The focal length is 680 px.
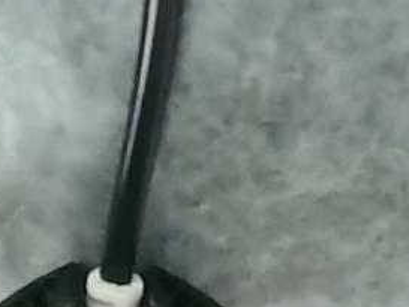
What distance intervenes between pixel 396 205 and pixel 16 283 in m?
0.071

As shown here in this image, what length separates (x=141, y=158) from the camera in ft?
0.359

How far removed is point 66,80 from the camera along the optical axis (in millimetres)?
106

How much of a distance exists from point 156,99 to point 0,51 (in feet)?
0.083

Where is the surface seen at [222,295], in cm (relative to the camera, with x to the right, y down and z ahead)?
(0.3, 2.7, 13.0)

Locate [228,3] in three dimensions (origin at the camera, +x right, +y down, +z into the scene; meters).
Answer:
(0.003, -0.022, 0.101)

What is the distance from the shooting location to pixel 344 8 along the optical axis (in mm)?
102

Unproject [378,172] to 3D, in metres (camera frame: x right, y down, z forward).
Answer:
(0.029, 0.003, 0.117)

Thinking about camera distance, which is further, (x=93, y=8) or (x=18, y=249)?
(x=18, y=249)

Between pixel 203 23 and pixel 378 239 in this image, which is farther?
pixel 378 239

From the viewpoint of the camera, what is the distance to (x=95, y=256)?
0.401 ft

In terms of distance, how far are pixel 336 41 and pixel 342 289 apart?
49mm

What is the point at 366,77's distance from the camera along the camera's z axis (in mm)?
108

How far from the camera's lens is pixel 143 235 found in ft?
0.397

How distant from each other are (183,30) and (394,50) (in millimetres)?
32

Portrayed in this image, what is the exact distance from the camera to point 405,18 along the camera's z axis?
10.3 centimetres

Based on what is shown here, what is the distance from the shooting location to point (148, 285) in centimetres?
11.9

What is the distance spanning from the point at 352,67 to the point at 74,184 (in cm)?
4.9

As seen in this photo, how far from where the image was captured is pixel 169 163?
0.376 ft

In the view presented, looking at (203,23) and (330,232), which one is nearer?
(203,23)
